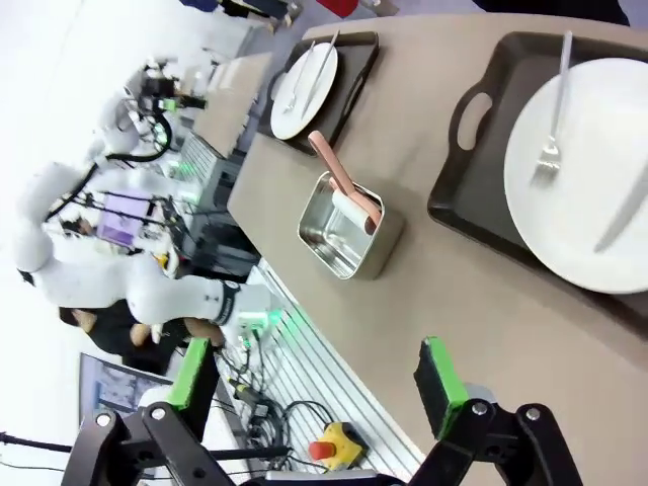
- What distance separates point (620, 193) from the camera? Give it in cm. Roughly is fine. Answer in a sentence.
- The camera sees point (620, 193) at a depth of 28 cm.
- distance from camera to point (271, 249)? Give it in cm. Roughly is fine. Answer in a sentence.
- In this image, the depth of point (271, 249) is roughly 80 cm.
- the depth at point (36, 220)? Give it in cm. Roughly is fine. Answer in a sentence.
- Looking through the camera, point (36, 220) is about 64 cm away.
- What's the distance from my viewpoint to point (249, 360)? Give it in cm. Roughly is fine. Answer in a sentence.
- Point (249, 360) sits 96 cm from the camera.
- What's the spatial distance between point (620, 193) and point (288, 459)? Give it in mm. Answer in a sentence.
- Between point (620, 193) and point (288, 459), the distance is 881 mm.
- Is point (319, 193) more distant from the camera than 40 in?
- no
